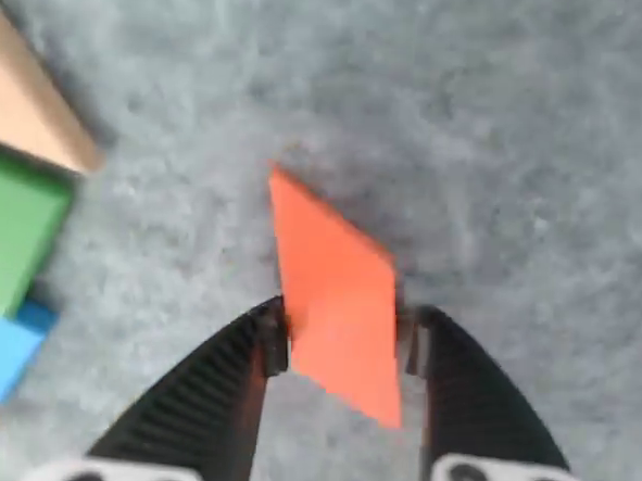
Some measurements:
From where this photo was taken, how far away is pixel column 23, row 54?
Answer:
3.9 inches
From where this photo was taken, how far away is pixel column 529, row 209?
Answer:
4.4 inches
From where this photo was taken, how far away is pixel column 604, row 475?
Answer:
6.1 inches
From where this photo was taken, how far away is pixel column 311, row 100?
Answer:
4.1 inches
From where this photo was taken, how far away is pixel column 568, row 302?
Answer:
4.9 inches
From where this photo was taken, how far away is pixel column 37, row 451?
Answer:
6.6 inches
